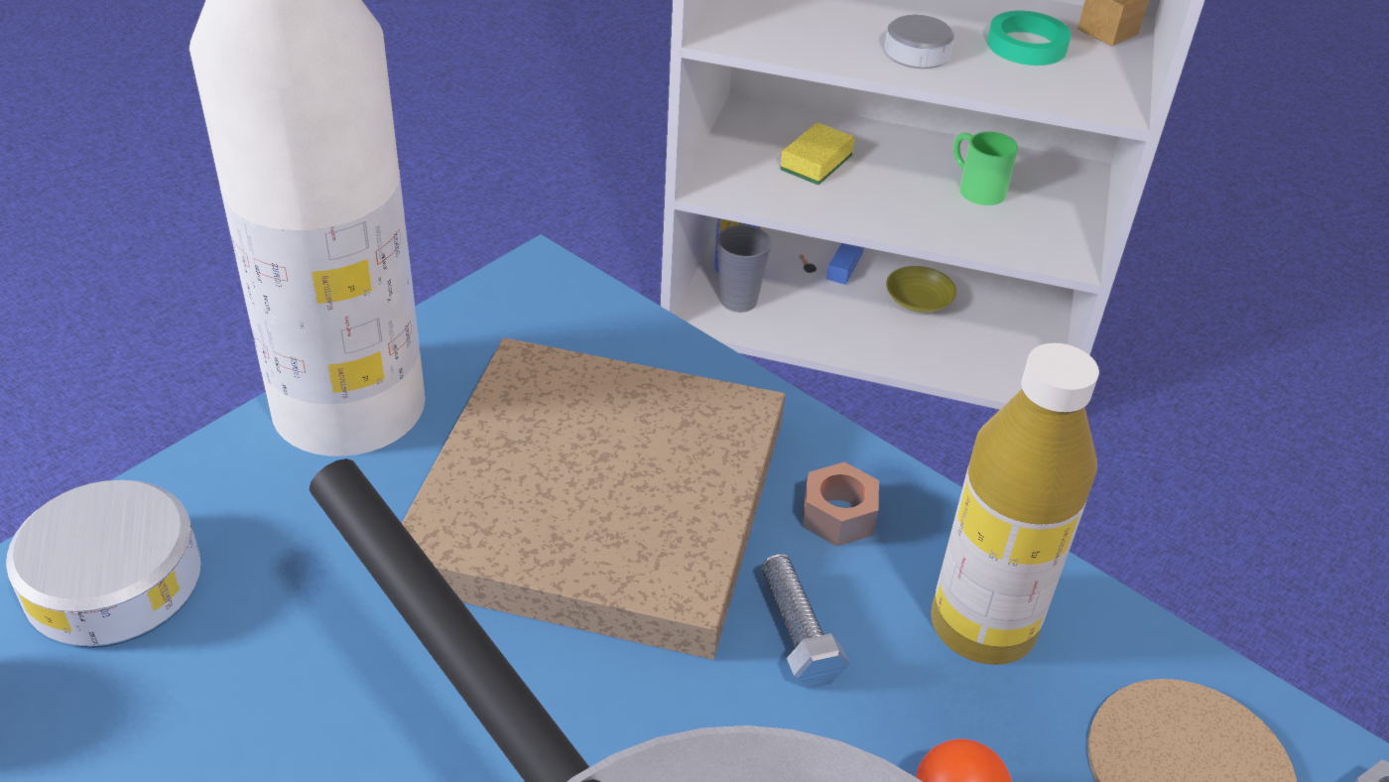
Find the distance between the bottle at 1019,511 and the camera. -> 0.603 m
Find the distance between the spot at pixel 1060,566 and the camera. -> 0.638 m
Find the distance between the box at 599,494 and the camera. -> 0.714 m
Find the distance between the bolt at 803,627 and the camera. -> 0.663 m
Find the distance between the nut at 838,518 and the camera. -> 0.716 m
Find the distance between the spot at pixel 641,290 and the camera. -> 2.126 m
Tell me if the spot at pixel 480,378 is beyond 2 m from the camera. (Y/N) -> N
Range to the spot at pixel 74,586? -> 0.640 m
